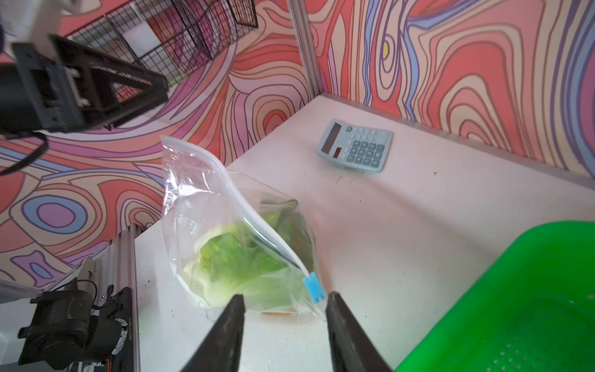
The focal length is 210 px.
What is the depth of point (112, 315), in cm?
43.2
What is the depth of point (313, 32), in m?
0.624
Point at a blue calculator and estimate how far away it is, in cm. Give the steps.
Pixel: (354, 146)
Edges: (321, 139), (387, 153)
Apparent span = √((387 − 321)² + (153 − 139)²) = 67 px
Actual span ≈ 14.8 cm
Distance from the camera = focal length × actual span / apparent span = 210 × 14.8 / 67 = 46.4 cm
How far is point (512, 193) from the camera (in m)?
0.325
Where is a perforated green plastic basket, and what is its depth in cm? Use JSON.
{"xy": [519, 323], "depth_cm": 23.6}
